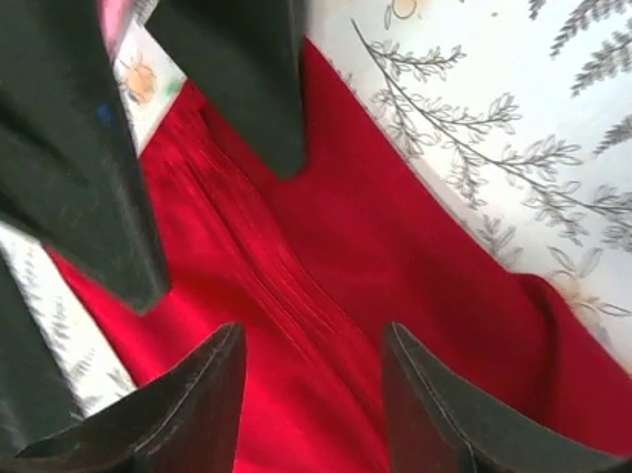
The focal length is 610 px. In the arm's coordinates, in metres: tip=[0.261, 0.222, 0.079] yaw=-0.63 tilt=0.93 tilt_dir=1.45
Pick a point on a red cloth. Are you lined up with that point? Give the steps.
Red cloth: at (339, 252)
Spot straight below the gripper: (419, 302)
Gap right in the picture: about -0.031 m
Gap up in the picture: about 0.016 m
Picture right, in the arm's axes = (cos(yaw), sin(yaw)) = (cos(-0.63), sin(-0.63)) = (0.808, -0.589)
Picture up, in the arm's axes = (-sin(yaw), cos(yaw)) = (0.589, 0.808)
Move = gap right * picture right + gap up * picture up = -0.031 * (0.808, -0.589) + 0.016 * (0.589, 0.808) = (-0.016, 0.031) m
New position = tip + move = (0.261, 0.222) + (-0.016, 0.031) = (0.245, 0.253) m
Distance to move = sqrt((-0.016)^2 + 0.031^2) = 0.035 m
Lined up (within 0.02 m)? 0.035 >= 0.02, so no
